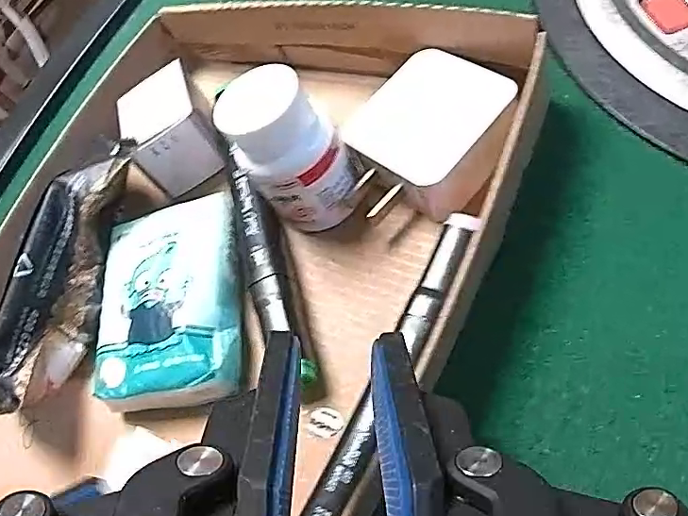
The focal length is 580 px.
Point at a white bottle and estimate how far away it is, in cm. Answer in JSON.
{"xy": [287, 145], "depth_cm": 17.6}
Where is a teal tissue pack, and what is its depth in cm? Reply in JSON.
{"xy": [172, 303], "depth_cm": 18.7}
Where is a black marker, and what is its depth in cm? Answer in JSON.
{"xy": [339, 481], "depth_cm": 14.4}
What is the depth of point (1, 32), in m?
1.997
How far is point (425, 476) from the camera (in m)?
0.071
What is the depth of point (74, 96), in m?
0.357
